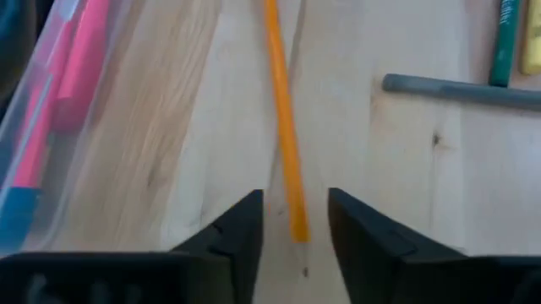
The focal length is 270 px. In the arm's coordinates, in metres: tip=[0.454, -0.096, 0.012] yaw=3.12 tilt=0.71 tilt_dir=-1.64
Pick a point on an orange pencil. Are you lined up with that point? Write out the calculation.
Orange pencil: at (276, 59)
Spot straight below the gripper: (294, 207)
Offset right in the picture ≈ -0.009 m
Offset up in the picture ≈ 0.075 m
Picture right, in the arm's axes = (cos(yaw), sin(yaw)) = (cos(3.12), sin(3.12)) = (-1.000, 0.022)
Picture up, in the arm's axes = (-sin(yaw), cos(yaw)) = (-0.022, -1.000)
Move = offset right * picture right + offset up * picture up = -0.009 * (-1.000, 0.022) + 0.075 * (-0.022, -1.000) = (0.007, -0.075) m
Target = tip + move = (0.454, -0.096) + (0.007, -0.075) = (0.461, -0.171) m
Distance to move = sqrt(0.007^2 + (-0.075)^2) = 0.075 m
Lined up (within 0.02 m)? 0.075 >= 0.02, so no
